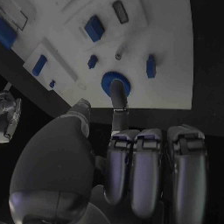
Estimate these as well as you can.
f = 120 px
**What's the depth to point (146, 56)?**
0.168 meters

**how far is point (146, 56) from point (96, 88) in real life**
0.145 meters

**Depth estimate for point (53, 20), please.**
0.158 meters

**Give the depth of point (96, 88) relative to the camera.**
0.281 meters

**Which has the larger distance to the camera, point (178, 68) or point (167, 94)?**
Point (167, 94)

